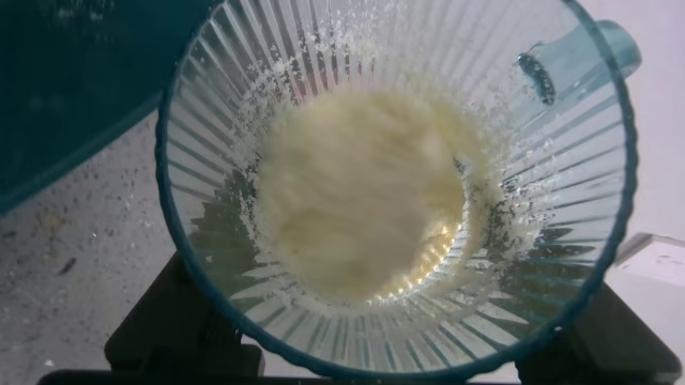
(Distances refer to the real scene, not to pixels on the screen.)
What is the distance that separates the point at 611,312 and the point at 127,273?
0.259 metres

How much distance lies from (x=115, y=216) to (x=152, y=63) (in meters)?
0.116

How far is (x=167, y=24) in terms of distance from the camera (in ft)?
0.490

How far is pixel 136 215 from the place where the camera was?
23.0 centimetres

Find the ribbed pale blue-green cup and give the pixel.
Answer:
(557, 214)

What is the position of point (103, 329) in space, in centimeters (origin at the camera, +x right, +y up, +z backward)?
(-15.6, -8.8, -22.7)

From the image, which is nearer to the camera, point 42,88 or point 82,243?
point 42,88

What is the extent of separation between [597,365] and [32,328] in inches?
9.88

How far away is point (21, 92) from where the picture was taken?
13.8 cm

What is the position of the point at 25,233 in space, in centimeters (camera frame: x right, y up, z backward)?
(-15.8, -1.9, -17.2)

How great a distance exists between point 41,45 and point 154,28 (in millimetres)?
46

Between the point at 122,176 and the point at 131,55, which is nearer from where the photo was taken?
the point at 131,55

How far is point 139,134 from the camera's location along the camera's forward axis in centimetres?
21.6

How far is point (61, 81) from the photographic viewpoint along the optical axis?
5.60 inches

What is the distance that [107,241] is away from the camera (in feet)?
0.705

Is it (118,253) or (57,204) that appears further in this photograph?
(118,253)

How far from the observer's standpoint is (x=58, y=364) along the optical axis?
0.669 feet

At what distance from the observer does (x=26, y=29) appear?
0.142m
